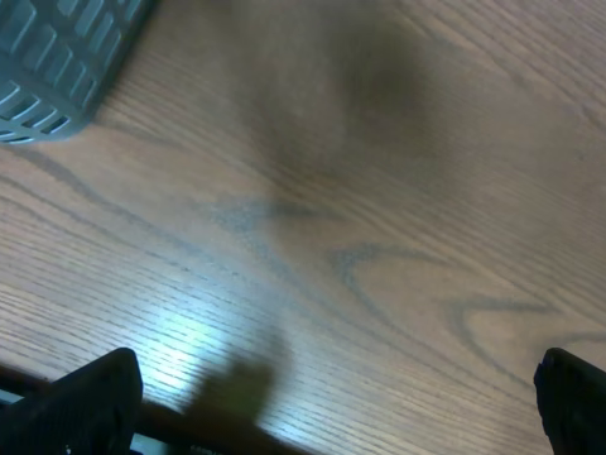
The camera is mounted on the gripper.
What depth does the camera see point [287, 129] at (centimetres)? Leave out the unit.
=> 34.2
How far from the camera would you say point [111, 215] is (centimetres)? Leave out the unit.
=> 32.7
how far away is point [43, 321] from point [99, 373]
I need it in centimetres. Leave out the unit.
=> 28.5
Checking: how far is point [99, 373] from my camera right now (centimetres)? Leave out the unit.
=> 8.3
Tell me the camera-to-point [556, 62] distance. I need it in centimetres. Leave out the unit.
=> 36.9
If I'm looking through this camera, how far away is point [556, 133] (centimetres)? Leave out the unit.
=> 36.5
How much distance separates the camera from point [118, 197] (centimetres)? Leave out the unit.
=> 32.8
